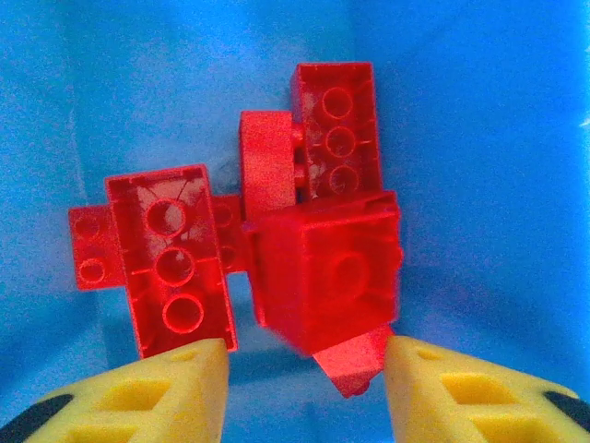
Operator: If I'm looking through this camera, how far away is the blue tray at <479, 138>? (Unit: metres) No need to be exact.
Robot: 0.10 metres from the camera.
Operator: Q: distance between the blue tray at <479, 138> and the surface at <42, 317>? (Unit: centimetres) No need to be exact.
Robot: About 14 centimetres, straight-line.
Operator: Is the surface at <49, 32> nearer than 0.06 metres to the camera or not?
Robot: No.
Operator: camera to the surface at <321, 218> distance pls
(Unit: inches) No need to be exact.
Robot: The camera is 4 inches from the surface at <321, 218>.
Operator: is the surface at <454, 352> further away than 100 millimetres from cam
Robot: No.
